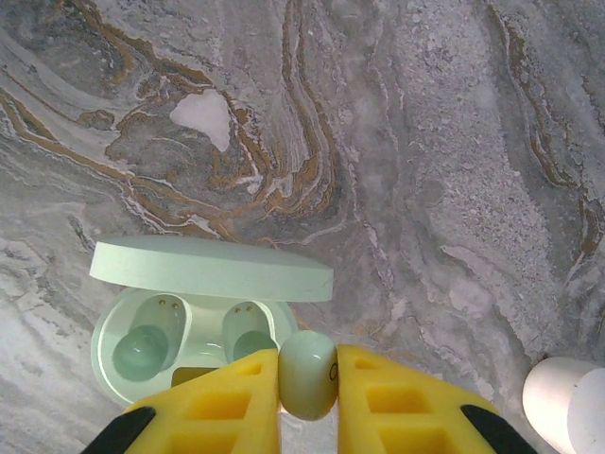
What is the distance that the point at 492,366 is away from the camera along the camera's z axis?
16.7 centimetres

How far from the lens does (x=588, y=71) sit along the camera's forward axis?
195mm

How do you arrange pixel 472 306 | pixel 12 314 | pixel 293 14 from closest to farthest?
pixel 12 314
pixel 293 14
pixel 472 306

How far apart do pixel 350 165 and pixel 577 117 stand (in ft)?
0.449

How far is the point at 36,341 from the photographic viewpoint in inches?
4.30

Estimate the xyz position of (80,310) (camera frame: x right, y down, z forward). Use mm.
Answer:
(-69, 26, 113)

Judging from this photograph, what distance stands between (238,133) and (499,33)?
0.452ft

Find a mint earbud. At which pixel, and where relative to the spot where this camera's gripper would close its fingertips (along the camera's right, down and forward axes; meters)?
[307,374], offset (0.000, -0.002, -0.010)

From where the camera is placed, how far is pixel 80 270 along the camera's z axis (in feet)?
0.373

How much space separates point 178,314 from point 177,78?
0.256ft

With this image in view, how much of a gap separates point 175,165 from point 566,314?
19.7 centimetres

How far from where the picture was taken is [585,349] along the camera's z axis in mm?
188

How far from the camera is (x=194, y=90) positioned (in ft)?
0.416

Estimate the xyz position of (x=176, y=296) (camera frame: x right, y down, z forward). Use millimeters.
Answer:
(-37, 20, 107)

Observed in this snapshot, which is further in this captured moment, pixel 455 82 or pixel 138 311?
pixel 455 82

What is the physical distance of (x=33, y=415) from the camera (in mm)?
109

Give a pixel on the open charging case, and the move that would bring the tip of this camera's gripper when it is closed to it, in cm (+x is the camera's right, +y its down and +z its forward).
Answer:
[124,345], offset (-5.1, -0.3, 0.8)

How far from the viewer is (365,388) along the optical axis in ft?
0.230

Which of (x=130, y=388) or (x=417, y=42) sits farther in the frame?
(x=417, y=42)
